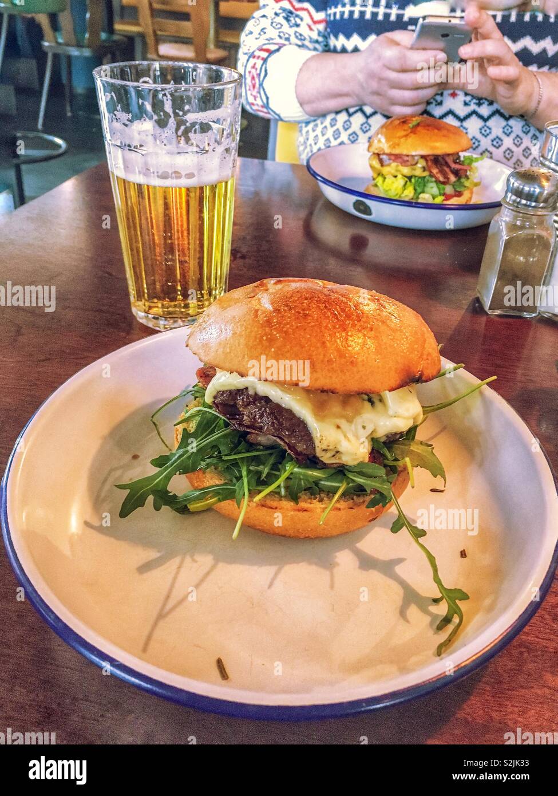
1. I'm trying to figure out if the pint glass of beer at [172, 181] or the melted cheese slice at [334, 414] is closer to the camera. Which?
melted cheese slice
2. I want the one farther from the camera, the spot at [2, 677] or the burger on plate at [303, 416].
burger on plate at [303, 416]
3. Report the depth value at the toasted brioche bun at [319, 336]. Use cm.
33.5
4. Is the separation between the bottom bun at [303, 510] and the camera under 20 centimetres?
No.
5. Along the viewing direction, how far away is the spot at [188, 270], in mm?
465
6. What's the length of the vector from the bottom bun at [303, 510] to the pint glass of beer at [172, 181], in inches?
7.7
